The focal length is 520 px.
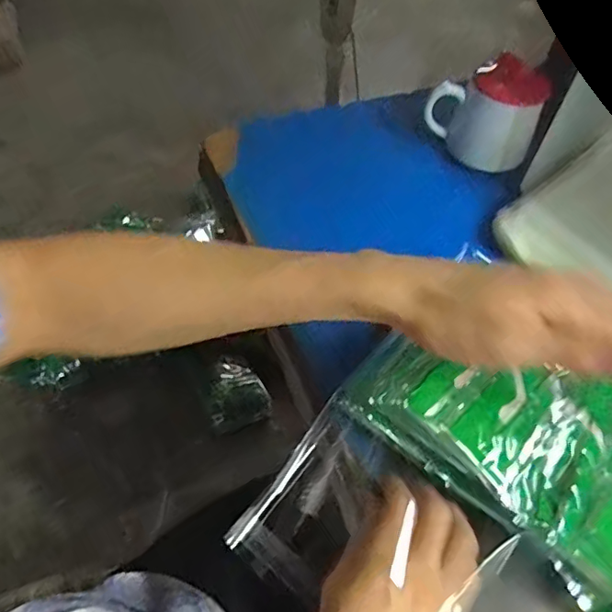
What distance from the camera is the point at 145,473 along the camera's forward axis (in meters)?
1.095

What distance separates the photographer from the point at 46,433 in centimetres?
108.8

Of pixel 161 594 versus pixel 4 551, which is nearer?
pixel 161 594

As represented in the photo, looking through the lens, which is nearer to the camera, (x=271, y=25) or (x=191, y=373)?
(x=191, y=373)

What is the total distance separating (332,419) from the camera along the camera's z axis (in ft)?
1.262

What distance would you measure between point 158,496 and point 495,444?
92.6 cm

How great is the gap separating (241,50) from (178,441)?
4.290 ft

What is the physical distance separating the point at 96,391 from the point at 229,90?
1.234 meters

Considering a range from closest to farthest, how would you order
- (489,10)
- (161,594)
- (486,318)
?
(486,318) → (161,594) → (489,10)

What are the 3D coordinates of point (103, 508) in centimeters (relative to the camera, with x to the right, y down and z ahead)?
(-41.7, 41.7, 106.1)

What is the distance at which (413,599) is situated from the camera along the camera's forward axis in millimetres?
292

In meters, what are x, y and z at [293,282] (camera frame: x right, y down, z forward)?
(-0.007, -0.013, 0.295)

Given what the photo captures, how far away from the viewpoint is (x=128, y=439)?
1.095m

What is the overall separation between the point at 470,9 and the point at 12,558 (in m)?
2.327

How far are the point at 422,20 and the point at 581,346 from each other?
7.032 ft

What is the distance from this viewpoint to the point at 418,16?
202.0 cm

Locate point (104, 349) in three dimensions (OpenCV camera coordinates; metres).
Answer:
(-0.131, 0.028, 0.334)

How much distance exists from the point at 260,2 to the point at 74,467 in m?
1.491

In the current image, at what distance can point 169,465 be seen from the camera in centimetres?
110.7

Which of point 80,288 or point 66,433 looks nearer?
point 80,288

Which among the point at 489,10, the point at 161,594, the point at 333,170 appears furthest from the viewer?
the point at 489,10

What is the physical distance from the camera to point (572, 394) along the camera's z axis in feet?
1.165

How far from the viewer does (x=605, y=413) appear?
345 mm
